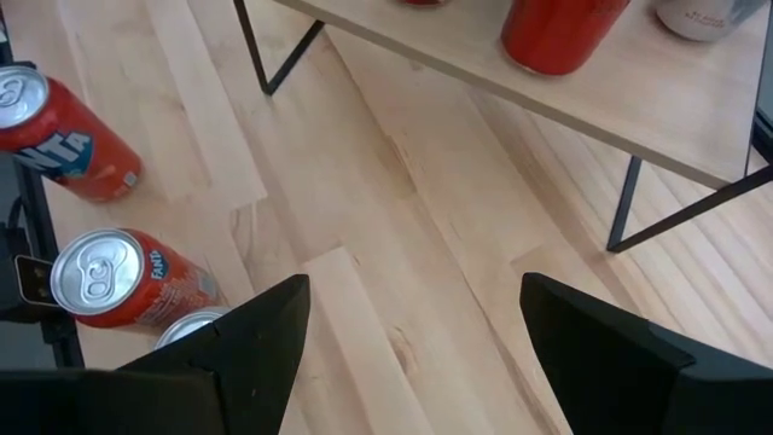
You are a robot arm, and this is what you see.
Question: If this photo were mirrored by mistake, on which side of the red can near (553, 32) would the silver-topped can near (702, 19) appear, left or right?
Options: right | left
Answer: left

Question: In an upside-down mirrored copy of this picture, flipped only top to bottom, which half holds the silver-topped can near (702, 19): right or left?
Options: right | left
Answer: right

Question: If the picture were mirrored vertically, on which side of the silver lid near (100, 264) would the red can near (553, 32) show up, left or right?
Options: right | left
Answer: right

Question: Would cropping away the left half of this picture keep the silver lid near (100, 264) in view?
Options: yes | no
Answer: no

